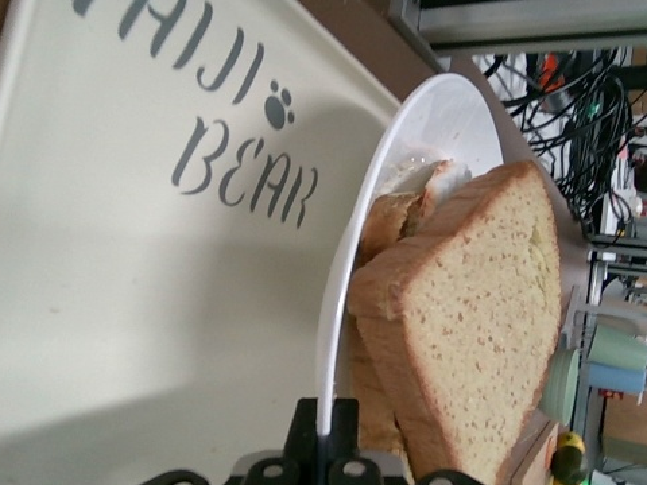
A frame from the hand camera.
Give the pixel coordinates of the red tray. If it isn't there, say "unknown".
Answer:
unknown
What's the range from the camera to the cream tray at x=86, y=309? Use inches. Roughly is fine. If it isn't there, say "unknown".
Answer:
6 inches
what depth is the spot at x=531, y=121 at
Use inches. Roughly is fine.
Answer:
25 inches
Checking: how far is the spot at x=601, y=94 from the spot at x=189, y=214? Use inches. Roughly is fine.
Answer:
35 inches
